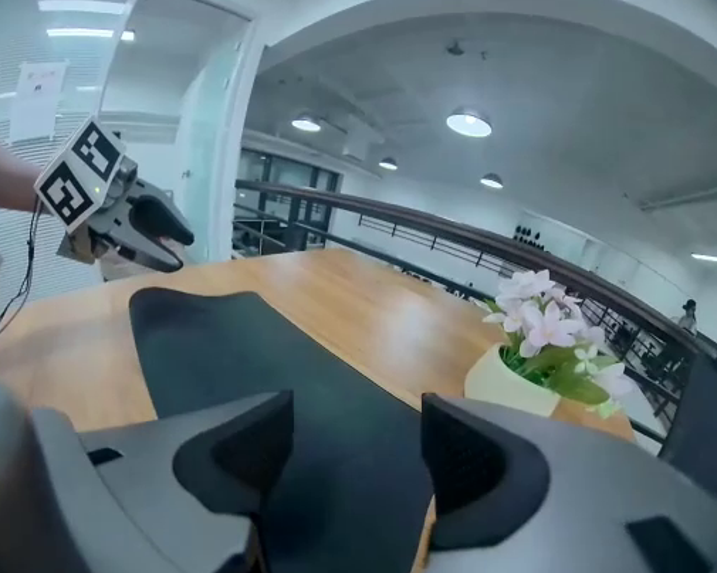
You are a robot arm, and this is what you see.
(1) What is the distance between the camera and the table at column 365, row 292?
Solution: Around 51.9 cm
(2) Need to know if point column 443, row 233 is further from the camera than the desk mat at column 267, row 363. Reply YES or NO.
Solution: YES
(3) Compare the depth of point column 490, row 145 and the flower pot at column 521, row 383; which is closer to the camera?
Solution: The flower pot at column 521, row 383
